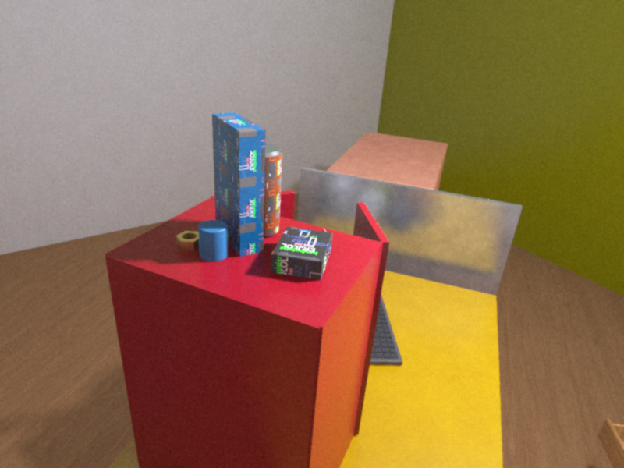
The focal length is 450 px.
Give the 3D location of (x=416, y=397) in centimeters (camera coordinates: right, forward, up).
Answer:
(23.2, 101.3, -36.5)

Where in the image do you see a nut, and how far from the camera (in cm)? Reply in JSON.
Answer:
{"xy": [188, 241], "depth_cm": 63.4}

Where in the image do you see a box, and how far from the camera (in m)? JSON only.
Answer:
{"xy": [302, 253], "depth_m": 0.602}

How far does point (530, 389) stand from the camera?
2298 mm

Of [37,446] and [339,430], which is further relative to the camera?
[37,446]

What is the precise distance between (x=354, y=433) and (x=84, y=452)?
1.440m

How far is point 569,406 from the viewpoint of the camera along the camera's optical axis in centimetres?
221.2

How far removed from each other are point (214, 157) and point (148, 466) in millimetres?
559

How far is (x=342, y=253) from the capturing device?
26.33 inches

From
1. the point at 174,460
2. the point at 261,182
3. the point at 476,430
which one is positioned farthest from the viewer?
the point at 476,430

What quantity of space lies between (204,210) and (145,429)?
37.7 cm

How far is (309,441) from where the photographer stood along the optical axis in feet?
1.947

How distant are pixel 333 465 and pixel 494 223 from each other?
91.3cm

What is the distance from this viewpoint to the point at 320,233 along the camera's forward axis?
65.7cm

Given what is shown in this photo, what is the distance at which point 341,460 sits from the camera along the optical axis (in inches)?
33.15

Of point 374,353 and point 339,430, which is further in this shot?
point 374,353

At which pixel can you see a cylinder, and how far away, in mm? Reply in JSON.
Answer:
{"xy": [213, 240], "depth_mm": 608}

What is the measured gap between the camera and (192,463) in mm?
734

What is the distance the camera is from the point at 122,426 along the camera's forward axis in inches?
76.65

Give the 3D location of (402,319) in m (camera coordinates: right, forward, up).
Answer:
(0.253, 1.266, -0.238)
